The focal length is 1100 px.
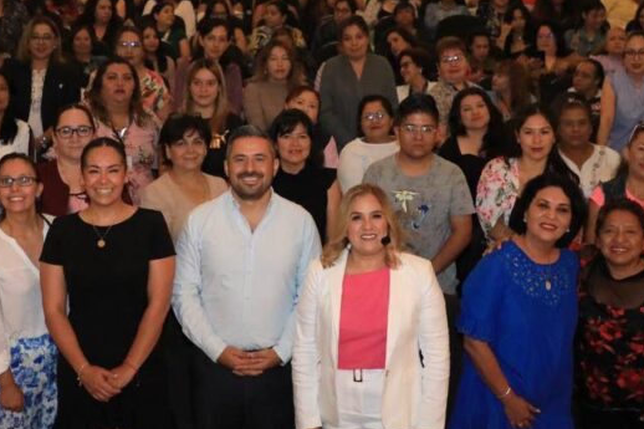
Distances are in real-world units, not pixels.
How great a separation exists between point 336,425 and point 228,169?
96cm

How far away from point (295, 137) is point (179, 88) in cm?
274

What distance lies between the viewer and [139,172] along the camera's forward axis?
5343 mm

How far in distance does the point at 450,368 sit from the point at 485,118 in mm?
1524

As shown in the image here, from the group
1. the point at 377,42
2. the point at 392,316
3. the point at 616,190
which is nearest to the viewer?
the point at 392,316

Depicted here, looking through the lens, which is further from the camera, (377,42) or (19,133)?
(377,42)

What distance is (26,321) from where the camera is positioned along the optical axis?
3843 millimetres

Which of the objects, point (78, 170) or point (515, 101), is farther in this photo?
point (515, 101)

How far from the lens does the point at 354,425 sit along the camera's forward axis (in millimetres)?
3746

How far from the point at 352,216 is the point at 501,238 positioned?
1.09 meters

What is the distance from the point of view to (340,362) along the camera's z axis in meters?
3.71

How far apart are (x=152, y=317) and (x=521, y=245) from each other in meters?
1.30

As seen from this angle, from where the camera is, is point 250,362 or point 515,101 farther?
point 515,101

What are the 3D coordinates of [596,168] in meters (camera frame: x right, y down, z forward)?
(1.24, -0.21, 5.02)

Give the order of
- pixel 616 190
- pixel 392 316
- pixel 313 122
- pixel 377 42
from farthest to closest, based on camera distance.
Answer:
pixel 377 42
pixel 313 122
pixel 616 190
pixel 392 316

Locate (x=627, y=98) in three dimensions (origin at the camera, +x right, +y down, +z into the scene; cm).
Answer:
(177, -67, 644)

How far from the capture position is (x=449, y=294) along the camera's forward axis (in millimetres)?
4767

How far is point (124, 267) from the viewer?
3.74m

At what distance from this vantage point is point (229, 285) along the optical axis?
388cm

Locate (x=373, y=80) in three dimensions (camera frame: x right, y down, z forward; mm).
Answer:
(309, -805, 6586)

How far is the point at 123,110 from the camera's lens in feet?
18.0

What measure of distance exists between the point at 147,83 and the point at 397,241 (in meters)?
3.05

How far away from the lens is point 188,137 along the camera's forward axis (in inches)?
178
